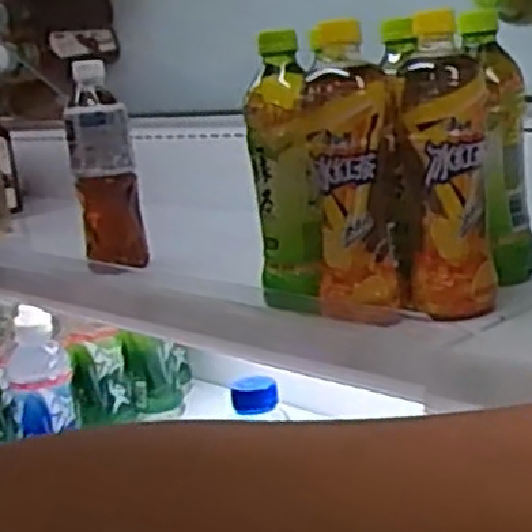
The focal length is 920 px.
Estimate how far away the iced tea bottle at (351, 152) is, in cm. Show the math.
Endpoints: (341, 18), (359, 321)
Physical span ≈ 22.0 cm
Apparent span = √((359 − 341)² + (321 − 18)²) = 304 px
Depth = focal length × physical span ÷ apparent span = 920 × 22.0 ÷ 304 = 66.6 cm
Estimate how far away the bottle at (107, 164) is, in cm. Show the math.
Endpoints: (84, 59), (121, 267)
Physical span ≈ 21.9 cm
Apparent span = √((121 − 84)² + (267 − 59)²) = 211 px
Depth = focal length × physical span ÷ apparent span = 920 × 21.9 ÷ 211 = 95.5 cm
